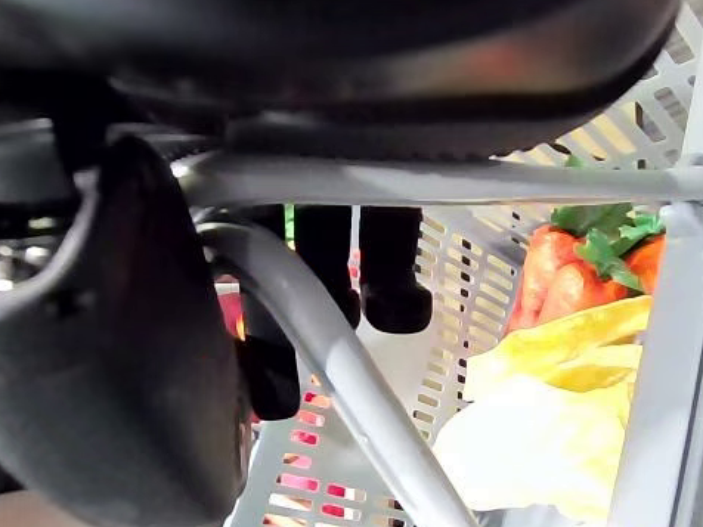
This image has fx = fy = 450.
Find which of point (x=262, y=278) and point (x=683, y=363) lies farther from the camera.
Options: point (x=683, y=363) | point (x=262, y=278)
point (x=683, y=363)

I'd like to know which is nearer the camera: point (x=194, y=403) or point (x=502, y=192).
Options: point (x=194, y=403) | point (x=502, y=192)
point (x=194, y=403)

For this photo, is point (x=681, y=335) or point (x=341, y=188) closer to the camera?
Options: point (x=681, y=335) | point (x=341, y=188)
point (x=341, y=188)

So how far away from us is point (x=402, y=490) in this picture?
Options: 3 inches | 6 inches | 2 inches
3 inches

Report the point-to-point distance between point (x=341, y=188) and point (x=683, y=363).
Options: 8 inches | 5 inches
5 inches

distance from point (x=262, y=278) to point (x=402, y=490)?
2 inches

